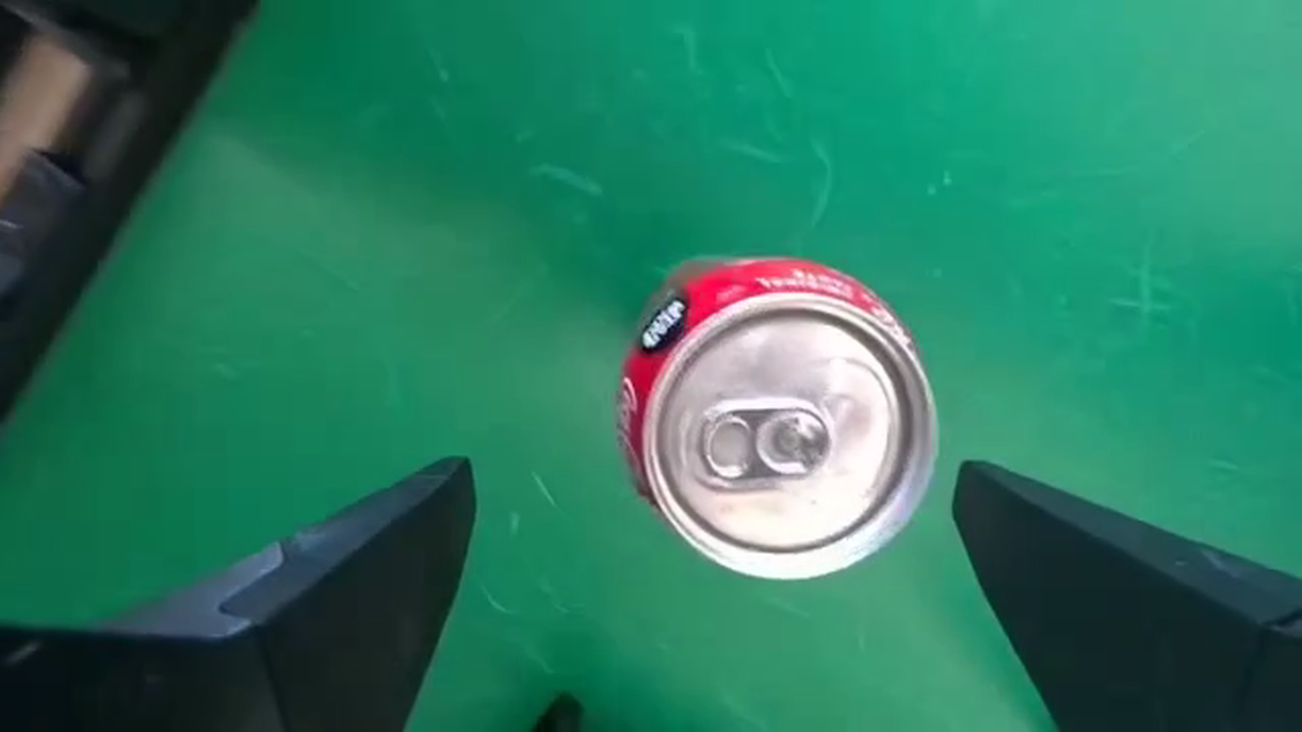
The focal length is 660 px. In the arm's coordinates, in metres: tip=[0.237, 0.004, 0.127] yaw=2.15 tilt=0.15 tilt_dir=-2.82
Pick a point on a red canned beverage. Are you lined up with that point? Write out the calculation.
Red canned beverage: pixel (774, 415)
Spot straight below the gripper: (708, 461)
Error right in the picture ≈ 0.013 m
Error up in the picture ≈ 0.008 m
Picture right, in the arm's axes = (cos(yaw), sin(yaw)) = (cos(2.15), sin(2.15)) = (-0.547, 0.837)
Picture up, in the arm's axes = (-sin(yaw), cos(yaw)) = (-0.837, -0.547)
Move = error right * picture right + error up * picture up = 0.013 * (-0.547, 0.837) + 0.008 * (-0.837, -0.547) = (-0.014, 0.007) m
Goal = tip + move = (0.237, 0.004) + (-0.014, 0.007) = (0.223, 0.011) m
Distance to move = sqrt((-0.014)^2 + 0.007^2) = 0.016 m
Lined up (within 0.02 m)? 0.016 < 0.02, so yes
